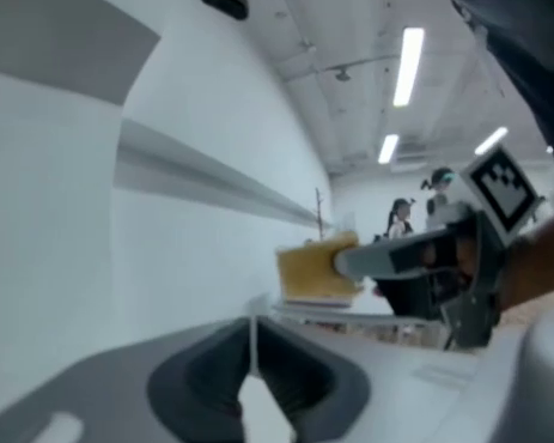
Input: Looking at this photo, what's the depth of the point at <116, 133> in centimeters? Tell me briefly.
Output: About 30.9 cm from the camera.
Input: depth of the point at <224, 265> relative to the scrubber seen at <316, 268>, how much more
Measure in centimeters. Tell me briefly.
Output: Close to 69.2 cm.
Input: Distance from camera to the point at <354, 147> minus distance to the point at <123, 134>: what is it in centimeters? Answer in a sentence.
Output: The point at <354, 147> sits 362.9 cm further back.
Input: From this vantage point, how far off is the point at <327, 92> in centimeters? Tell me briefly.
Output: Approximately 231.7 cm.
